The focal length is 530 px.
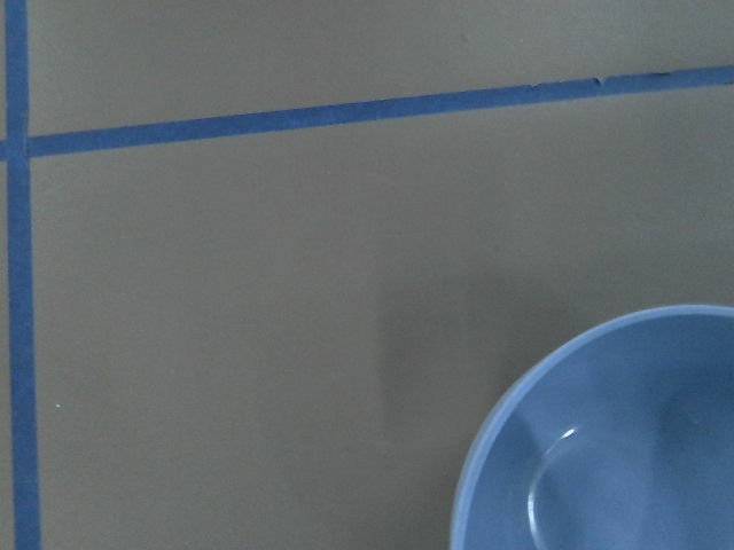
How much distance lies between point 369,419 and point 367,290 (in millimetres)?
54

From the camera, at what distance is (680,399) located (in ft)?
0.69

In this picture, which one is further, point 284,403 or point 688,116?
point 688,116

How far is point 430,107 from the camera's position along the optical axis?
0.801 ft

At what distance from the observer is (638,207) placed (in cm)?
24.1

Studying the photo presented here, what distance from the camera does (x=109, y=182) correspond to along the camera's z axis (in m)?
0.23

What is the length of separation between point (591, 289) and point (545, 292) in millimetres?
21

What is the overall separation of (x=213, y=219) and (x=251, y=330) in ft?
0.17

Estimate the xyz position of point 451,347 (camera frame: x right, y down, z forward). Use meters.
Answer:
(0.036, 0.030, 0.226)

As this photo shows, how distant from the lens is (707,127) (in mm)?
249

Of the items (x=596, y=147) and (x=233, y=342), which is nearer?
(x=233, y=342)

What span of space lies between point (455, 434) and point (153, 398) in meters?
0.12

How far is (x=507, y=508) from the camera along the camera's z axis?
20.3cm

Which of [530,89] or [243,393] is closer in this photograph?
[243,393]

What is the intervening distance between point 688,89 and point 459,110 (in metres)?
0.11

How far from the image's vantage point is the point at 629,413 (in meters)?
0.21

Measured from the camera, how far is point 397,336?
0.742 feet

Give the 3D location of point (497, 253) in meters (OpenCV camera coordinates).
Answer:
(0.057, -0.011, 0.234)

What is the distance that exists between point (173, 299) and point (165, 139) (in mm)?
72

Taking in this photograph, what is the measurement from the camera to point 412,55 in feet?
0.82

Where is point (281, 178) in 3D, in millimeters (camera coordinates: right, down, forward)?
(-38, -44, 235)
